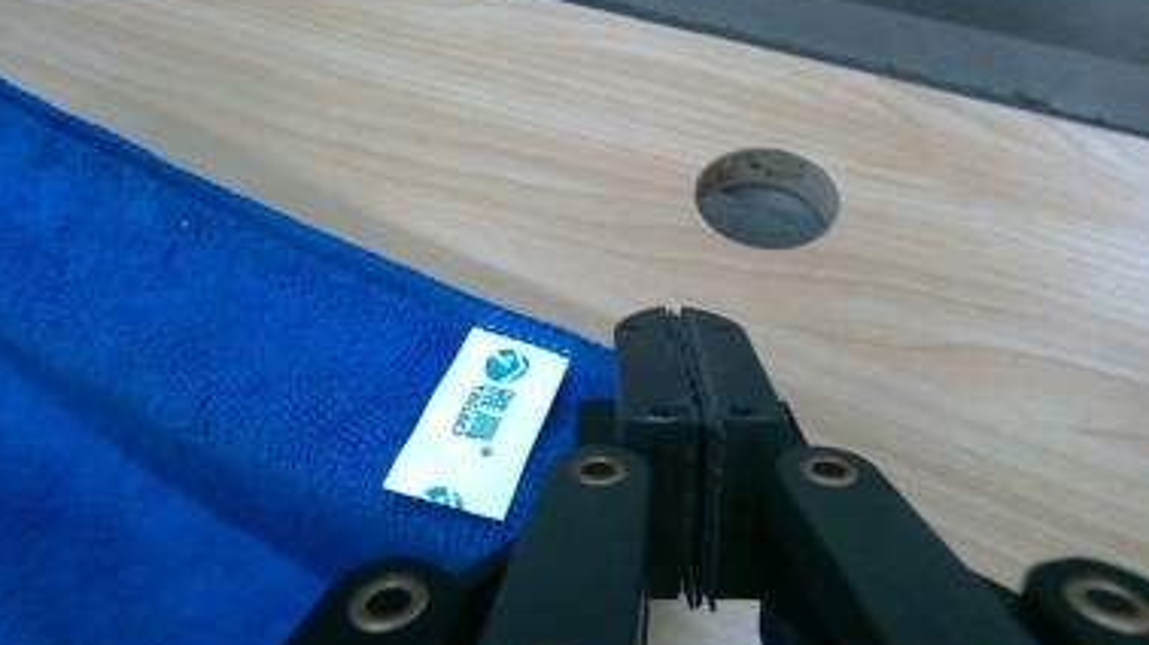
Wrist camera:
Question: Need depth of the small white care label at [463, 457] from the camera.
(A) 21mm (B) 41mm (C) 164mm (D) 82mm
Answer: (C) 164mm

Question: Distance of the blue cloth at [211, 354] from the lens?
(A) 190mm (B) 93mm (C) 45mm (D) 389mm
Answer: (A) 190mm

Question: Measure the width of the small white care label at [463, 457] from the image.
(A) 63mm (B) 30mm
Answer: (B) 30mm

Question: The small white care label at [463, 457] — how long is it?
(A) 34mm (B) 48mm
Answer: (B) 48mm

